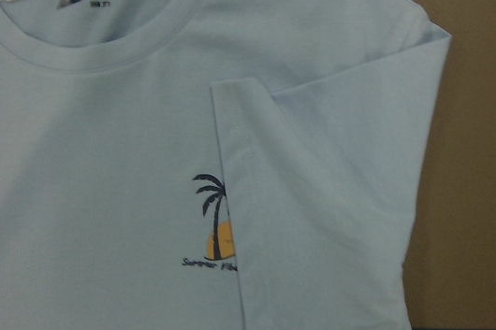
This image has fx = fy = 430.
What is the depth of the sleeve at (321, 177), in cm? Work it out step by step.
Real span ≈ 13.3 cm
Edges: (223, 172), (417, 183)
Apparent span = √((417 - 223)² + (183 - 172)²) = 194 px
Distance = focal length × real span / apparent span = 430 × 13.3 / 194 = 29.5 cm
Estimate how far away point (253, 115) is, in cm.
29.9
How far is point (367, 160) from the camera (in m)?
0.30
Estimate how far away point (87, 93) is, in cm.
30.1
